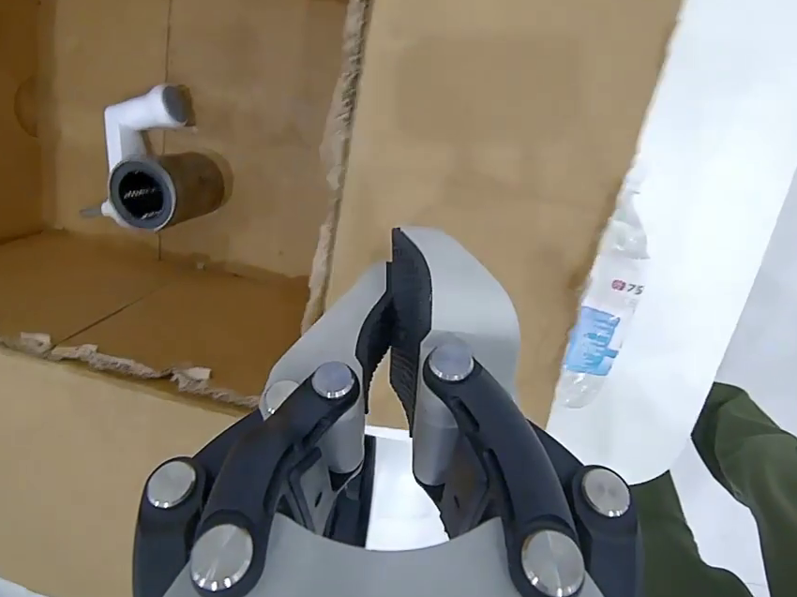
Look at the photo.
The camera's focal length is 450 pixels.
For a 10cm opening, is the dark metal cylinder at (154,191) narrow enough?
yes

